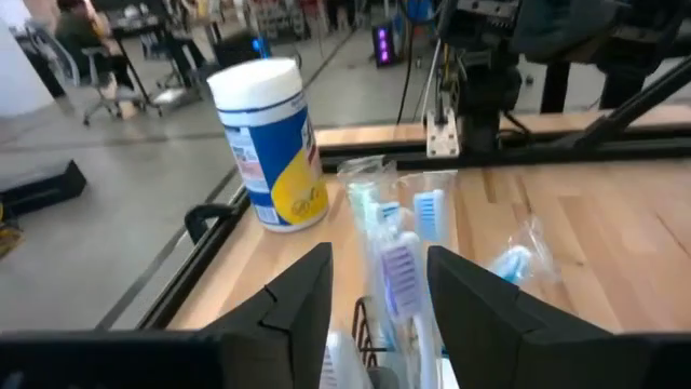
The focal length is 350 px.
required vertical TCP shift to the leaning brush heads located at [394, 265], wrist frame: Down: 1.1 inches
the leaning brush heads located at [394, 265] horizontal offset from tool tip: Right: 0.4 inches
